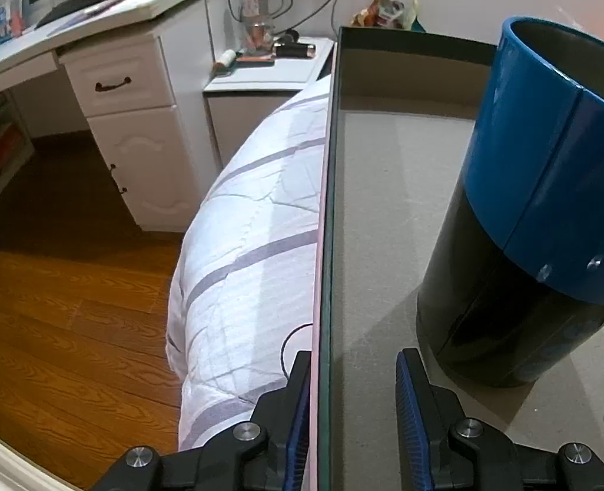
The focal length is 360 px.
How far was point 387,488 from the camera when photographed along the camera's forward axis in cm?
9.8

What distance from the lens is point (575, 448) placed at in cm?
5.4

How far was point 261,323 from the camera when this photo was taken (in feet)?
0.463

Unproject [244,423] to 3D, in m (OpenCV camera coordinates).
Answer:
(-0.015, 0.041, 0.078)

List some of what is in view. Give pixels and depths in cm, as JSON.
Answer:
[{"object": "shallow cardboard box", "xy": [364, 329], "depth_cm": 13.6}, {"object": "white desk", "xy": [87, 35], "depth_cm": 60.2}, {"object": "nightstand", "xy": [269, 76], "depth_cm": 87.5}]

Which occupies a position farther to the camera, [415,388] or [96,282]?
[96,282]

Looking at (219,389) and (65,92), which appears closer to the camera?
(219,389)

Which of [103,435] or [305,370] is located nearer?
[305,370]

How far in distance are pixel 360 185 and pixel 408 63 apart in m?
0.107

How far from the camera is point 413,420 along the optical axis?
3.14 inches

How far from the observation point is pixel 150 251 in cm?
108.9

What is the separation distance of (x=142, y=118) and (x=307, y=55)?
0.477 meters

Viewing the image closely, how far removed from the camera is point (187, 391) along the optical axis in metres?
0.140

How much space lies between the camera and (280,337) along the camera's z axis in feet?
0.446

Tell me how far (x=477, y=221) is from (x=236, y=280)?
0.107 meters

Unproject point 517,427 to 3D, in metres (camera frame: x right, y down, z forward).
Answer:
(0.079, 0.068, 0.105)

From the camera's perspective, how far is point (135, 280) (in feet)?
3.356

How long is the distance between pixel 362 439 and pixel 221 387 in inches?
2.20
